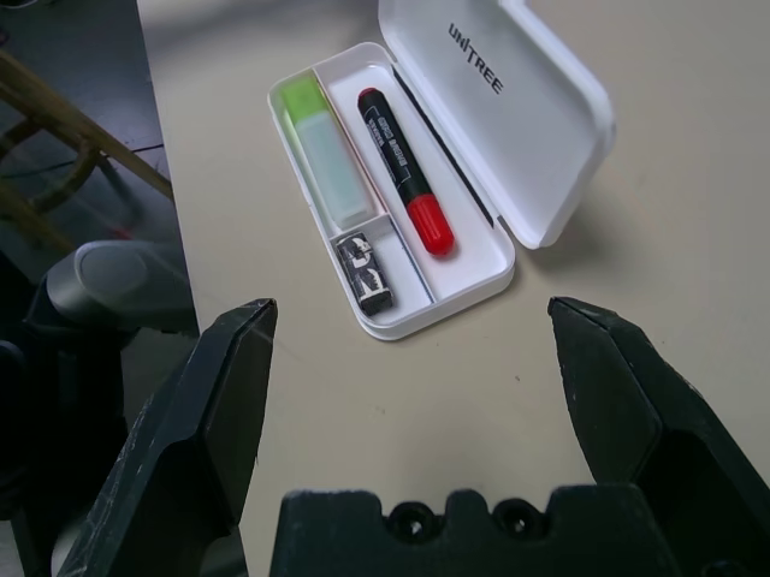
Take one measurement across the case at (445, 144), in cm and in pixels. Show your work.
Physical span: about 15.9 cm
Edge pixels: (309, 206), (593, 77)
Span in pixels = sqrt((593 - 309)^2 + (206 - 77)^2) = 312 px
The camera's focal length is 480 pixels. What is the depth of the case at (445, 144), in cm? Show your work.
Depth = focal length * physical span / span in pixels = 480 * 15.9 / 312 = 24.5 cm
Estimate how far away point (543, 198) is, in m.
0.223
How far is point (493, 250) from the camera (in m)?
0.250
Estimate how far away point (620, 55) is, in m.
0.295
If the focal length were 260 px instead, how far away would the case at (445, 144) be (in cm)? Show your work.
Depth = focal length * physical span / span in pixels = 260 * 15.9 / 312 = 13.2 cm
